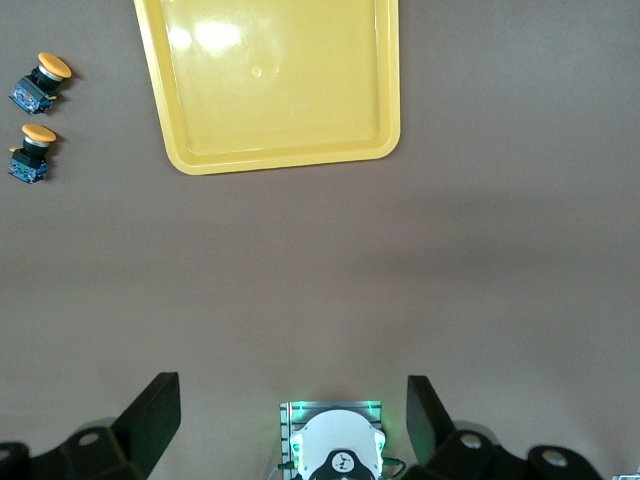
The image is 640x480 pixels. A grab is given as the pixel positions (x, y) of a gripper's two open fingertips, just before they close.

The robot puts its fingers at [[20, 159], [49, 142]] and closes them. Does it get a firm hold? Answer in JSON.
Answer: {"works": false, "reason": "too_narrow"}

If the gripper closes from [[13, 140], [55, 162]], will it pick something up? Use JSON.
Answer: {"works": true}

